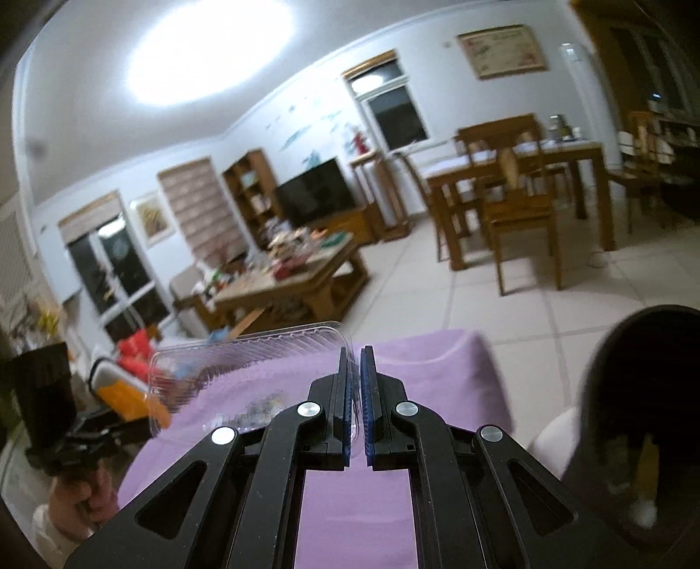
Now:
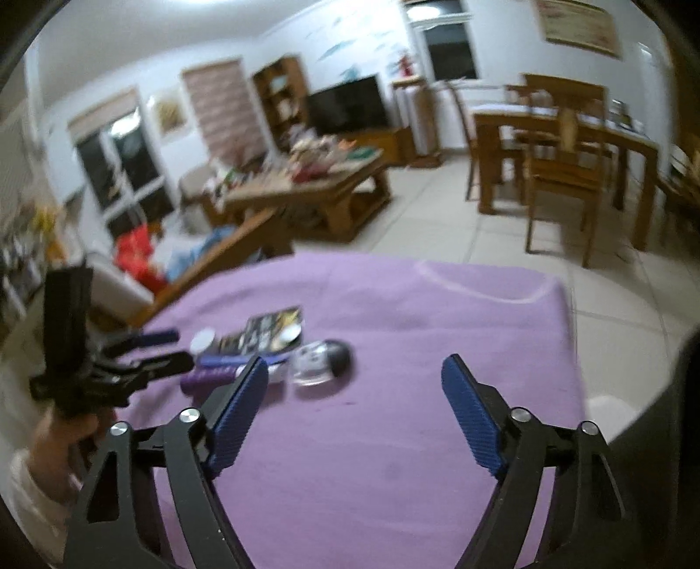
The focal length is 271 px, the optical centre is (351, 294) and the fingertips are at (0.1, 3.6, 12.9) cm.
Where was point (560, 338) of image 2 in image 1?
[466, 379]
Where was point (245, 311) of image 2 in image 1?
[244, 399]
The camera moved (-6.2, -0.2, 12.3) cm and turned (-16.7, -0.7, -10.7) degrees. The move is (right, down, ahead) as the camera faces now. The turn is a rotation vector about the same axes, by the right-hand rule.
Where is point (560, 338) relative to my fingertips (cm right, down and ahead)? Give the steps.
Match in image 1: (466, 379)
Lens distortion: too large to triangulate
Estimated depth ≈ 18.2 cm
Right of the camera ≈ 18.3 cm
Down from the camera ≈ 3.8 cm
From the fingertips = (right, down, depth) − fingertips = (18.3, 3.8, 18.2) − (0.1, 3.6, 12.9) = (18.2, 0.2, 5.3) cm
Between the fingers? no
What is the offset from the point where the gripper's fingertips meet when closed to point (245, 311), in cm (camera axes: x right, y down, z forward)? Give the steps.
Match in image 1: (244, 399)
Lens distortion: too large to triangulate
Estimated depth ≈ 31.9 cm
Right of the camera ≈ -13.1 cm
Down from the camera ≈ 2.1 cm
From the fingertips = (right, down, depth) − fingertips = (-13.1, 2.1, 31.9) − (0.1, 3.6, 12.9) = (-13.2, -1.5, 19.0) cm
Between the fingers? no
